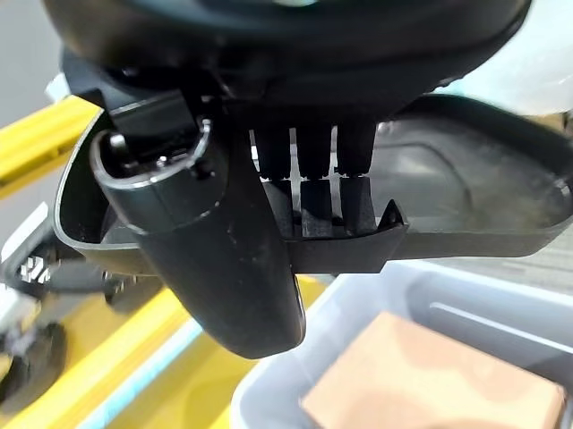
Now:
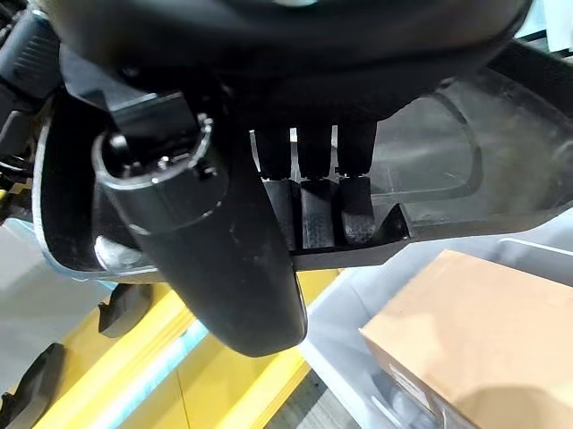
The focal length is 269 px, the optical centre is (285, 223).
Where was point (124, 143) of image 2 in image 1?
on the gripper
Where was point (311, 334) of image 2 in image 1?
[244, 412]
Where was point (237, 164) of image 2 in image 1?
on the gripper
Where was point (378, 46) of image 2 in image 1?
on the gripper
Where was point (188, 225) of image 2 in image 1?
on the gripper
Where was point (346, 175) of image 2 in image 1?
on the gripper
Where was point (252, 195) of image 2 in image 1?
on the gripper
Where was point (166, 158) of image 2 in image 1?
on the gripper
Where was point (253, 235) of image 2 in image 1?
on the gripper
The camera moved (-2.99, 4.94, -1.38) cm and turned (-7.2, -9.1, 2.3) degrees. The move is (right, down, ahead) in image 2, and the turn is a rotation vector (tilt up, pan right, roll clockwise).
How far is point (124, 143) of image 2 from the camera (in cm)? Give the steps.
In image 1: it moves with the camera, so can't triangulate
Depth ≈ 5.6 cm
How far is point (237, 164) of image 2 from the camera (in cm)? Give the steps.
In image 1: it moves with the camera, so can't triangulate
Depth ≈ 6.3 cm
